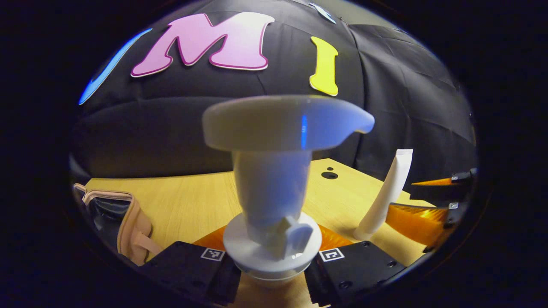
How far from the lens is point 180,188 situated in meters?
0.280

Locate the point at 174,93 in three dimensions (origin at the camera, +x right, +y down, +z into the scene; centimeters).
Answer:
(-22.2, -16.4, 21.7)

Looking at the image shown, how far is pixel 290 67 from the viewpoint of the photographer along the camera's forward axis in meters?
0.307

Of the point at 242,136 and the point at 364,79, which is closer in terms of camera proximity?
the point at 242,136

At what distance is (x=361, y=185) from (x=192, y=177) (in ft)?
1.653

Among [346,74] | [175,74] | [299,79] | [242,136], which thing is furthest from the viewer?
[346,74]

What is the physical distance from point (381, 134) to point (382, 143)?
0.056m

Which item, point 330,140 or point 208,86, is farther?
point 208,86

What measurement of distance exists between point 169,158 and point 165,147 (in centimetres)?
3.8

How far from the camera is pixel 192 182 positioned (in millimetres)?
315

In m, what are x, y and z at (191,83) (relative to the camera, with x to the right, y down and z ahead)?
(-0.183, -0.189, 0.223)

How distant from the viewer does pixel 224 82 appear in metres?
0.259

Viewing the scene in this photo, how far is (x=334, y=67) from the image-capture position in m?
0.375

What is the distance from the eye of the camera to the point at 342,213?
0.817ft

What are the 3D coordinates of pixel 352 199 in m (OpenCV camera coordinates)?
(0.204, 0.121, 0.295)

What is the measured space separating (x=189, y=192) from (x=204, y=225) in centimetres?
12.2

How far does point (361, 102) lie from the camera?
51.5 cm

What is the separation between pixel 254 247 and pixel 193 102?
1.063 ft

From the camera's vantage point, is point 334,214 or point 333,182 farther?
point 333,182

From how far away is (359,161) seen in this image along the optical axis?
65.2cm

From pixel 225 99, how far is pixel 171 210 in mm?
303

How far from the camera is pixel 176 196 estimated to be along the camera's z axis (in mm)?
250

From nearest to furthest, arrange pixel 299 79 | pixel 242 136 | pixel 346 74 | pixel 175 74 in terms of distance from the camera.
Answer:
pixel 242 136
pixel 175 74
pixel 299 79
pixel 346 74
